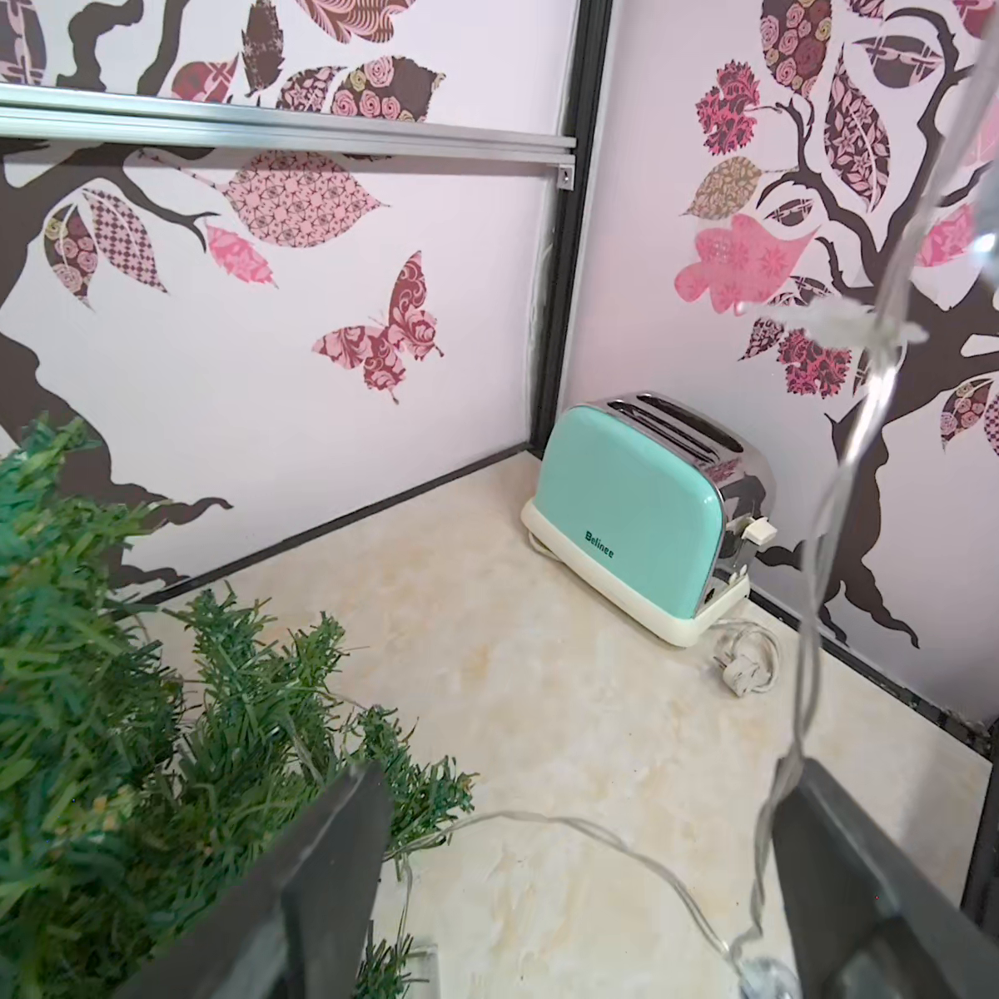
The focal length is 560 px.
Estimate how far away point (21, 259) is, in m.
0.443
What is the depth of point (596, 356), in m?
0.892
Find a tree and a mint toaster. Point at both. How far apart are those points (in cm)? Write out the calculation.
Tree: pixel (853, 126), depth ~ 57.3 cm
Mint toaster: pixel (653, 494), depth ~ 60.8 cm
Offset in the image plane ~ 40.5 cm
Depth offset = 60.8 - 57.3 = 3.5 cm
Straight-line distance = sqrt(offset in the image plane**2 + depth offset**2) = sqrt(40.5**2 + 3.5**2) = 40.7 cm
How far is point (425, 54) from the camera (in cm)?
60.1
